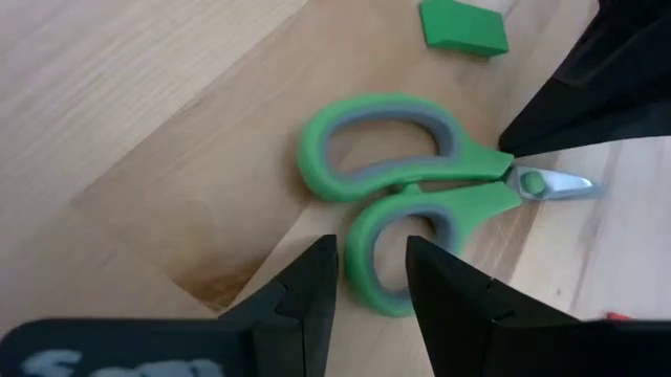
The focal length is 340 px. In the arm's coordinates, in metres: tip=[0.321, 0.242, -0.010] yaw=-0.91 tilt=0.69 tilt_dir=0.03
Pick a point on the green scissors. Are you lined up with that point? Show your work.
Green scissors: at (455, 208)
Where the gripper would land if lowered straight down: (369, 248)
Gap right in the picture ≈ 0.034 m
Gap up in the picture ≈ 0.014 m
Picture right, in the arm's axes = (cos(yaw), sin(yaw)) = (cos(-0.91), sin(-0.91)) = (0.614, -0.790)
Picture up, in the arm's axes = (-sin(yaw), cos(yaw)) = (0.790, 0.614)
Move = gap right × picture right + gap up × picture up = 0.034 × (0.614, -0.790) + 0.014 × (0.790, 0.614) = (0.032, -0.018) m
New position = tip + move = (0.321, 0.242) + (0.032, -0.018) = (0.353, 0.224) m
Distance to move = √(0.032² + (-0.018)²) = 0.037 m
Lined up (within 0.02 m)? 0.037 ≥ 0.02, so no
